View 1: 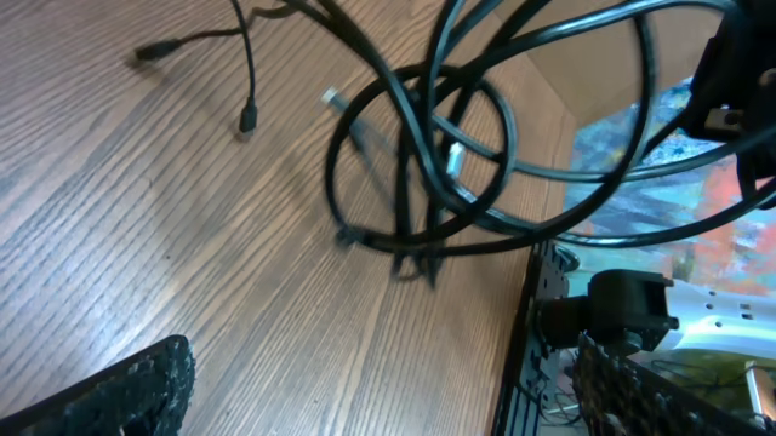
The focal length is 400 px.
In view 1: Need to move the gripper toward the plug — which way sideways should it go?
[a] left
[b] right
a
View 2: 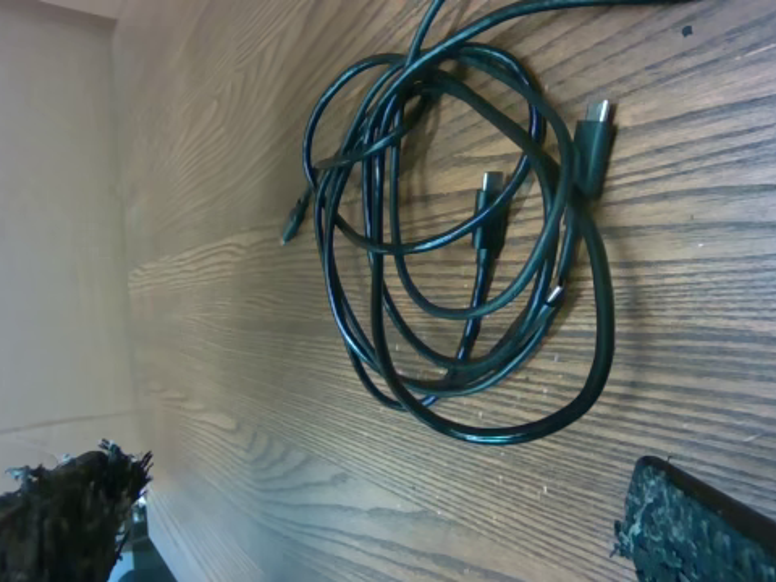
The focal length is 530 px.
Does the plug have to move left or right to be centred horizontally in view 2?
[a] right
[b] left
b
